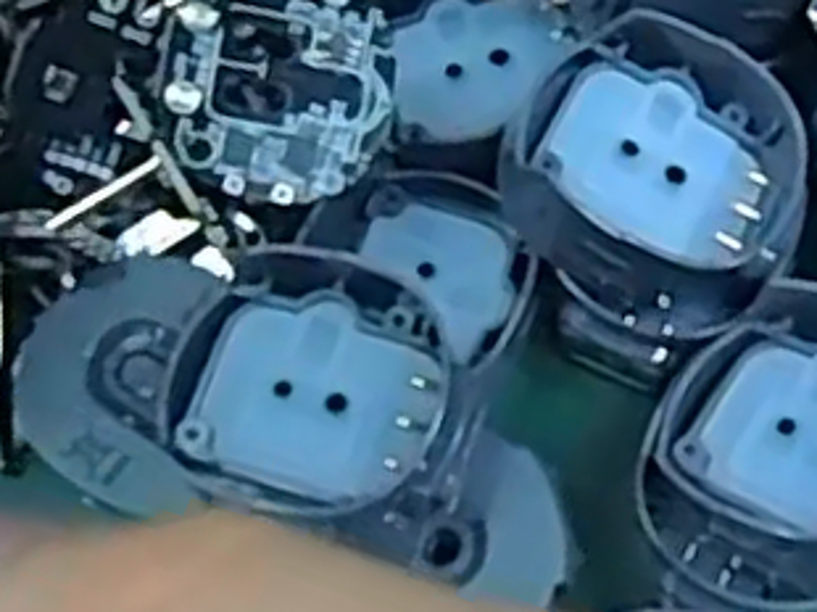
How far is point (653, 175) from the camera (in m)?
0.15
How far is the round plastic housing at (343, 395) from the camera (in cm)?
14.3
